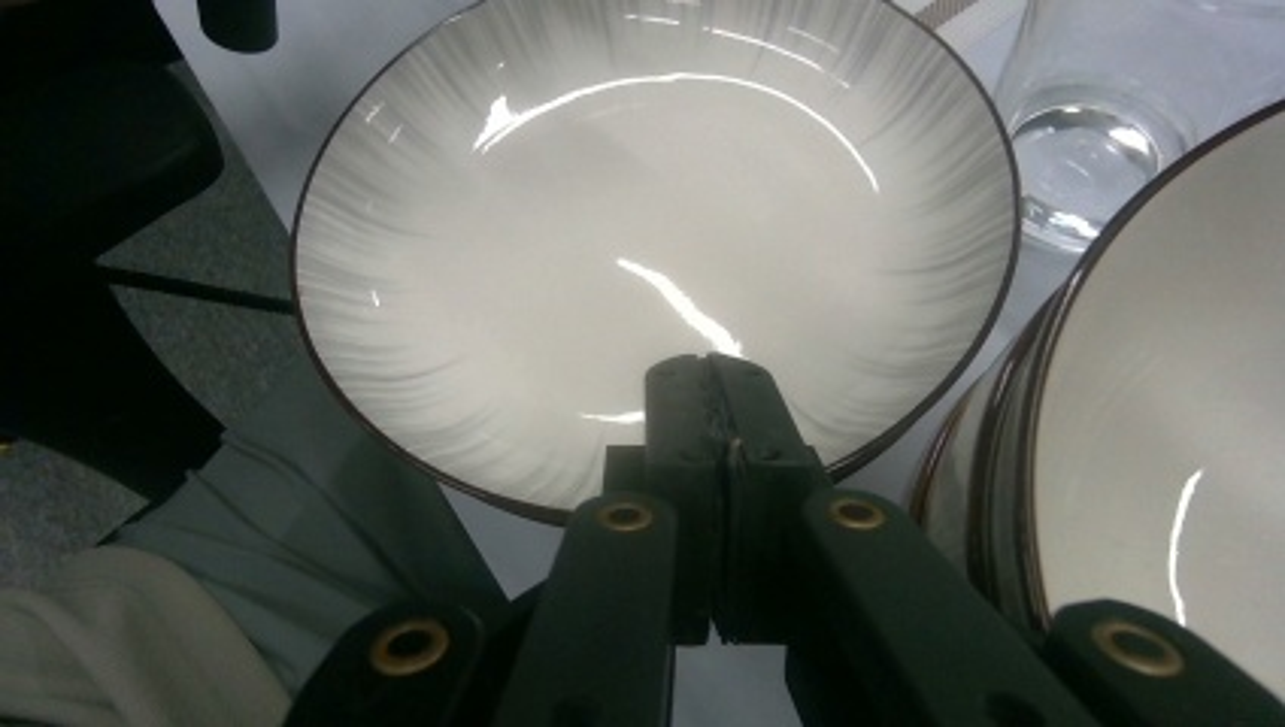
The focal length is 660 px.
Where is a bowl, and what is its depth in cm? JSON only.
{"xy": [631, 183], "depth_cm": 21.2}
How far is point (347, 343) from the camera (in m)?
0.168
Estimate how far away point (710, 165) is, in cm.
21.1
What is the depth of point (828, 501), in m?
0.072
